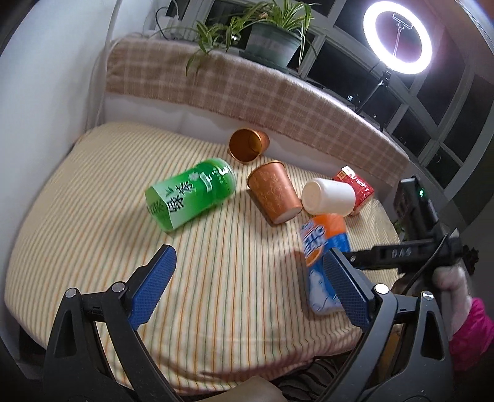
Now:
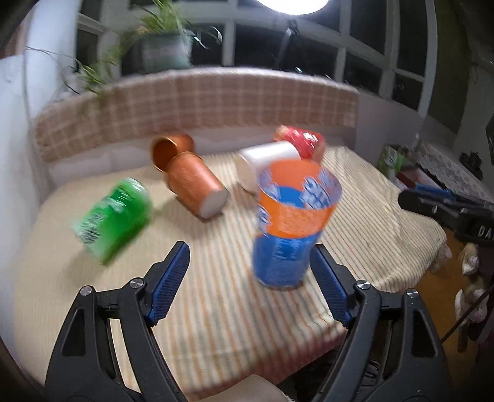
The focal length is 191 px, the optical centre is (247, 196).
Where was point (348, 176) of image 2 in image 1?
[376, 229]
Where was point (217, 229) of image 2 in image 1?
[281, 237]
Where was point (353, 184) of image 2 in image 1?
[378, 238]
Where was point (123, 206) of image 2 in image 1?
[211, 185]
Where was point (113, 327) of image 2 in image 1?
[170, 302]
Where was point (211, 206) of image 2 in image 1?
[284, 216]
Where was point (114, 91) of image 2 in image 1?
[218, 60]
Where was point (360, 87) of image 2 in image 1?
[405, 145]
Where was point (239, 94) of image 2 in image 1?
[324, 122]
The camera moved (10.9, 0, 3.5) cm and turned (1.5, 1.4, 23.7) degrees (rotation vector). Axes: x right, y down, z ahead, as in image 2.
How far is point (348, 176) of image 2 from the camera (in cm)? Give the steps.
Match in image 1: (376, 229)
Lens distortion: too large to triangulate
Depth by eye: about 38.1 cm
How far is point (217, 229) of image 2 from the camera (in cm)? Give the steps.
Match in image 1: (281, 237)
Lens distortion: small
With the camera's turn undone = (281, 237) rotated by (-1.5, -1.4, -23.7) degrees = (291, 226)
Parallax in x = 291 - 217 = 74 px
Pixels from centre = 291 - 247 = 44 px
Depth = (focal length * move right - pixels from centre * move ahead) / parallax = (191 * 10.9 - 44 * 3.5) / 74 = (2081.9 - 154) / 74 = 1927.9 / 74 = 26.1 cm
